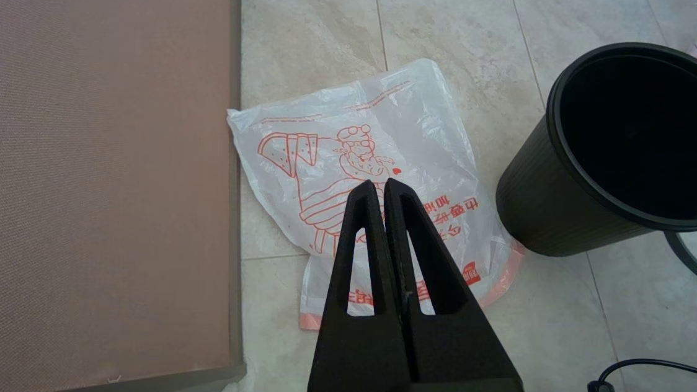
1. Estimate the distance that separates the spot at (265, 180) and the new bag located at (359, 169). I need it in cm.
16.4
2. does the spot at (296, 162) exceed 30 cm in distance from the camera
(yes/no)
yes
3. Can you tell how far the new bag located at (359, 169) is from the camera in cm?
70.5
